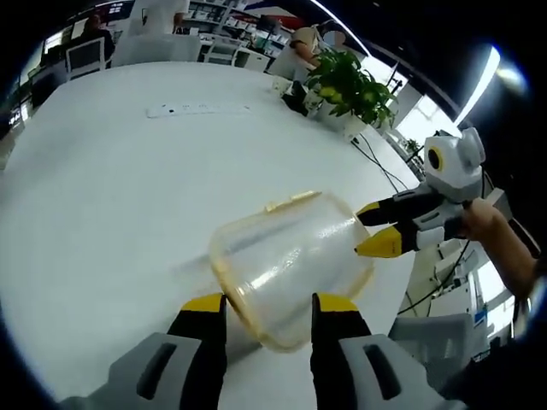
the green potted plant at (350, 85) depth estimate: 460mm.
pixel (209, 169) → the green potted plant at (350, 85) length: 556mm.
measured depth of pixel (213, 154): 269mm.
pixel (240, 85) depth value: 537mm.
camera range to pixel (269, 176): 295mm.
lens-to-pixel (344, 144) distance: 585mm.
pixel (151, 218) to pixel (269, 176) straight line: 192mm.
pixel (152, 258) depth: 148mm.
